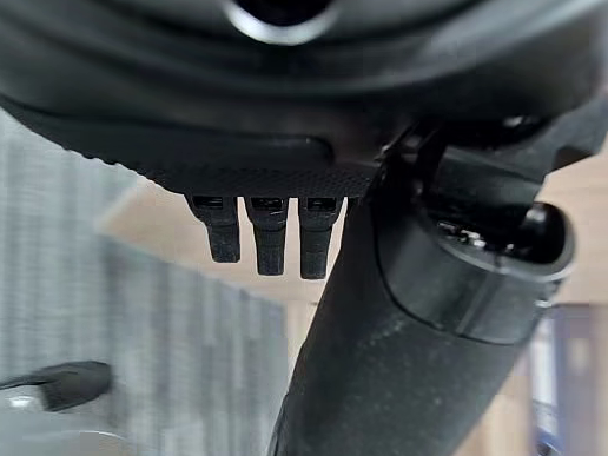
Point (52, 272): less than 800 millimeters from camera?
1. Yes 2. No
1
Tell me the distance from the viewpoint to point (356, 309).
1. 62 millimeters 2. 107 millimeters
1
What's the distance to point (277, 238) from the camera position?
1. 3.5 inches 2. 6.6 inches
2
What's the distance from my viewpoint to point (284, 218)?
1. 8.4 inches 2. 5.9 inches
2
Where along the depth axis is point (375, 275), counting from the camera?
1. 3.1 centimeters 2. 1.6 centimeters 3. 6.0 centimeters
3
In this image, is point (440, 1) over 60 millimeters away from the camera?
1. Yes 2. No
2
